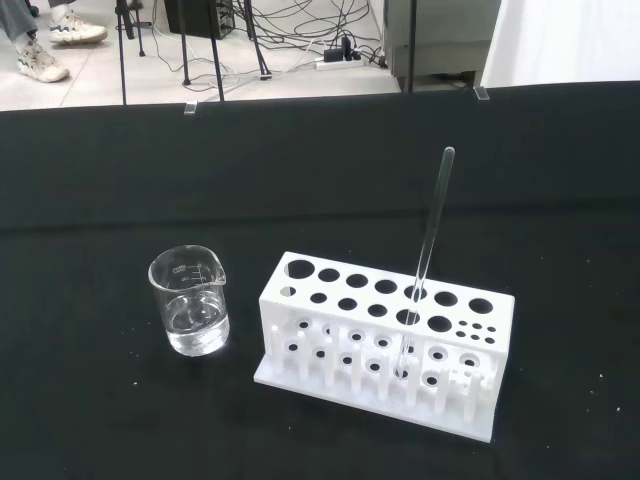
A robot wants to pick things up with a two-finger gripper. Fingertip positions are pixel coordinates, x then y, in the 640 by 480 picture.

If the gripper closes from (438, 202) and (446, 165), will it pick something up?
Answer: No

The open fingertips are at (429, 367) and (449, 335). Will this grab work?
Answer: No

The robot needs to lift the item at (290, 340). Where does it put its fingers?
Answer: [[410, 187], [473, 179]]

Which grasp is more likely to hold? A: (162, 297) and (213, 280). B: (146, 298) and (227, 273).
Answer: B

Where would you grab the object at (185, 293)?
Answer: [[143, 298], [234, 277]]

